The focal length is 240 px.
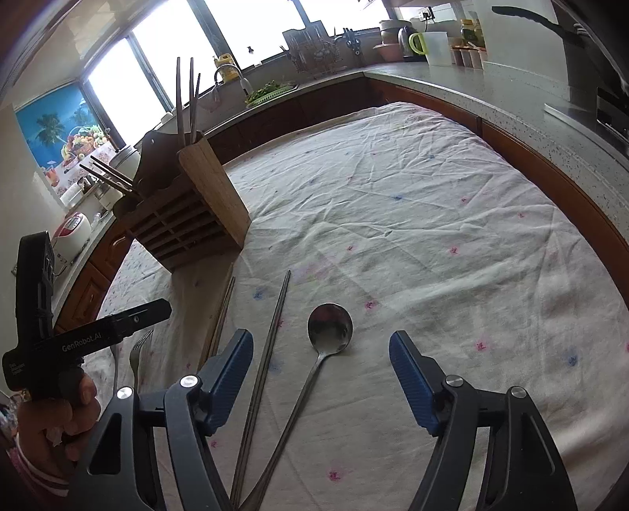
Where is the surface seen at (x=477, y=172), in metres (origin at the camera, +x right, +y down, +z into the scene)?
(0.183, -0.113, 0.221)

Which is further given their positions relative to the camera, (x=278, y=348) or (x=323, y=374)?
(x=278, y=348)

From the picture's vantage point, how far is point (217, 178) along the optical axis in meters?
0.252

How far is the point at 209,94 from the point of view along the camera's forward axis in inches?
50.34

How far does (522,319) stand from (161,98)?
245.1 cm

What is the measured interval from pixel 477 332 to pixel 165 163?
1.209 ft

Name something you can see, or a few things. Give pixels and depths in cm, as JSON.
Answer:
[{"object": "fork", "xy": [138, 350], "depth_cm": 22.3}]

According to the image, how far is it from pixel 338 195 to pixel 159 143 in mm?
243

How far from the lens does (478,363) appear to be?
0.388ft

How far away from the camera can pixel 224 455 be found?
0.131m

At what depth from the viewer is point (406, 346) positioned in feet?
0.320

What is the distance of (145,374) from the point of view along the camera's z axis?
206 millimetres

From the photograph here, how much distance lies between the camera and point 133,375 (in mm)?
211

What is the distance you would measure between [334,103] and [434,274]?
1.185m

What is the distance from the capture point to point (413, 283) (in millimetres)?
172

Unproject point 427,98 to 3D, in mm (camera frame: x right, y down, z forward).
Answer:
(256, -406, 428)

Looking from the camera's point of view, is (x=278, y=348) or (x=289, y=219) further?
(x=289, y=219)

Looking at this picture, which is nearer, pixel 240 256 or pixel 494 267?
pixel 494 267
